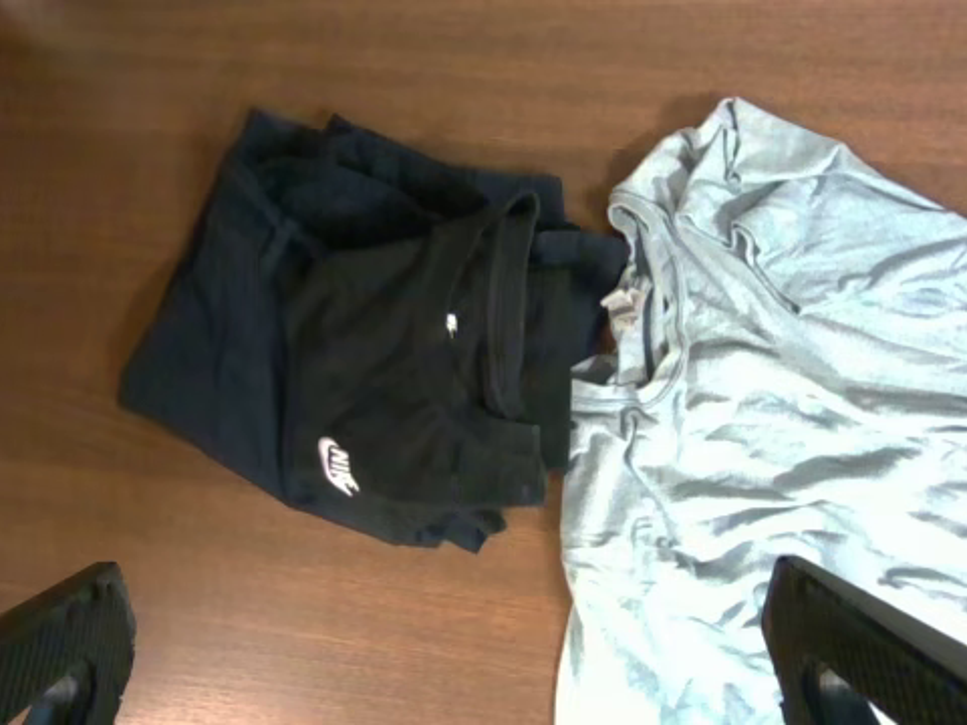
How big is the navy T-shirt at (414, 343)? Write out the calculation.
Real size: about 29.6 cm
Edges: (176, 273), (568, 389)
Size in pixels = sqrt((568 - 176)^2 + (389 - 273)^2) = 409 px
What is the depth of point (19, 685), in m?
0.071
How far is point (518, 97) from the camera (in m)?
0.496
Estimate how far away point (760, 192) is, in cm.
46.6
